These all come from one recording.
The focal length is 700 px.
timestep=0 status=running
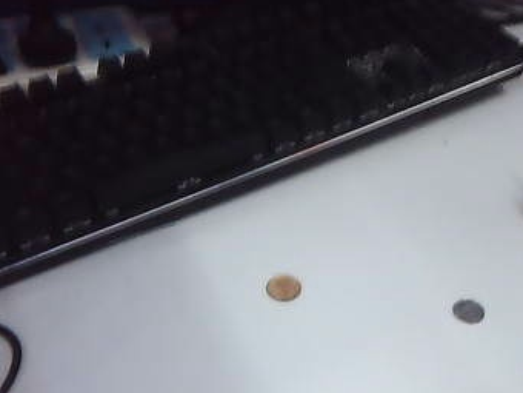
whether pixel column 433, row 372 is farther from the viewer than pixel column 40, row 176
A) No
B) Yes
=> A)
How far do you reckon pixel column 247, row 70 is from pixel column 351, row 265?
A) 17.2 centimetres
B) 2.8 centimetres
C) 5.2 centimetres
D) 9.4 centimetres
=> A)
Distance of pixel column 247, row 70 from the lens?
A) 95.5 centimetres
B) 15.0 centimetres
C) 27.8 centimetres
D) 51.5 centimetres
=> D)
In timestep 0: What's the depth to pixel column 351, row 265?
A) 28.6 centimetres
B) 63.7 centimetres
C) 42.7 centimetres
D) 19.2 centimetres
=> C)
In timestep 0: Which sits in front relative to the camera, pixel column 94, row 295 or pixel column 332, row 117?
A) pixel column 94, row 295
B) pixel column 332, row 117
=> A)
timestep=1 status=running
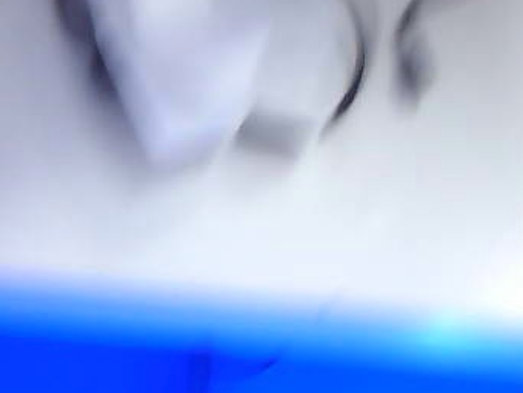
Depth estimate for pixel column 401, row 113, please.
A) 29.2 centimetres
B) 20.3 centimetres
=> A)
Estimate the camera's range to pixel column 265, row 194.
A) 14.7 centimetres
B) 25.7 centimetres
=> B)
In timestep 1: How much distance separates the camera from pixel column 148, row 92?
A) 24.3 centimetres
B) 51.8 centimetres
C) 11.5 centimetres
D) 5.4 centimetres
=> A)
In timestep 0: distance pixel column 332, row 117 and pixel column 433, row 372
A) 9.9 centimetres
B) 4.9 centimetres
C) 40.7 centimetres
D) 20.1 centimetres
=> D)
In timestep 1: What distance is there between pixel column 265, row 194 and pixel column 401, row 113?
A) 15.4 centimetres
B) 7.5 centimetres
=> B)
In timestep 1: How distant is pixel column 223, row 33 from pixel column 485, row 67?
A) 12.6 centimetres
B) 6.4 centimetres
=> A)
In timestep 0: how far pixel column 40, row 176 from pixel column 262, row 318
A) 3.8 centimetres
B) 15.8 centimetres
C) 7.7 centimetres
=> B)
